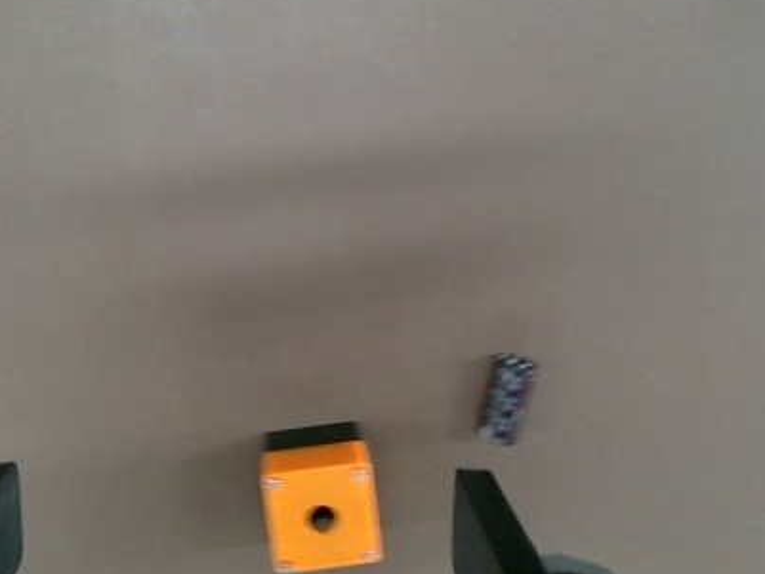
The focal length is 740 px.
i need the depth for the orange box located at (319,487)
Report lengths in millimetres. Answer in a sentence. From the lens, the orange box located at (319,487) is about 506 millimetres away.
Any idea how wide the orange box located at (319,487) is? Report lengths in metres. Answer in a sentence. The true width of the orange box located at (319,487) is 0.077 metres.
